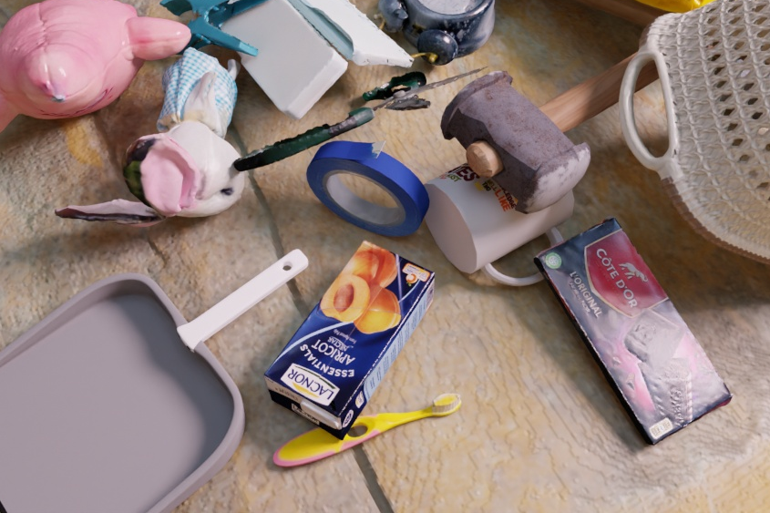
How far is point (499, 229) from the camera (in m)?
0.597
